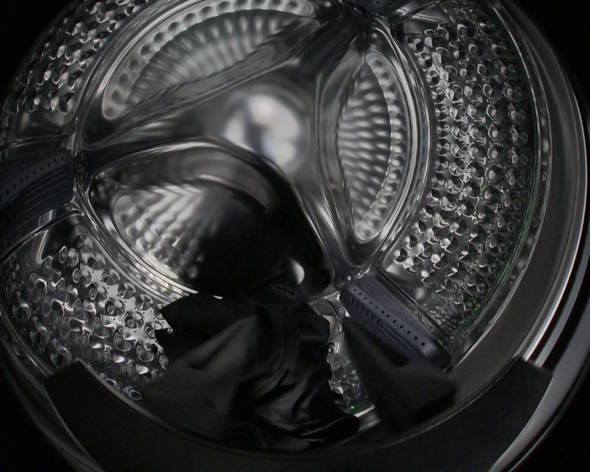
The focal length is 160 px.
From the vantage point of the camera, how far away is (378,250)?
0.257m

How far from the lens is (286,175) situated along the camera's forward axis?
15.6cm

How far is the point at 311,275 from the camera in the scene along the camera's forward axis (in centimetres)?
23.4

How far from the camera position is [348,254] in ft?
0.784

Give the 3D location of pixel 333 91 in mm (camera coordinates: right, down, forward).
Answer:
(38, -141, 120)

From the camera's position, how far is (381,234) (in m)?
0.252

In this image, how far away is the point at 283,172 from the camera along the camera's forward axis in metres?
0.154

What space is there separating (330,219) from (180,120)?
0.194 metres

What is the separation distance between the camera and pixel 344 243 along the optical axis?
227mm

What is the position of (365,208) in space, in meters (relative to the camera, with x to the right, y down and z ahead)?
(0.108, -0.041, 0.231)

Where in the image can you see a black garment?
(271, 375)

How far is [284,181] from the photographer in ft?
0.522
